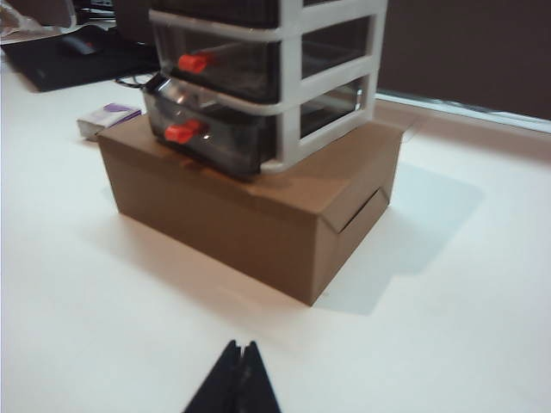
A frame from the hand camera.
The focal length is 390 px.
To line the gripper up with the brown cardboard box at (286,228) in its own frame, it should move 1.0 centimetres right and 7.9 centimetres down.
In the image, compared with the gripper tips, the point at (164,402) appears lower.
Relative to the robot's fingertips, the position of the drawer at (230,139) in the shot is higher.
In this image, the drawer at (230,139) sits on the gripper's left.
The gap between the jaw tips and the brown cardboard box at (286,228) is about 18.6 centimetres.
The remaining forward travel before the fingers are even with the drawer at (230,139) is 19.5 centimetres.
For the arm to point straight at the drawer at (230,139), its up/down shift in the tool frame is 2.2 centimetres down.
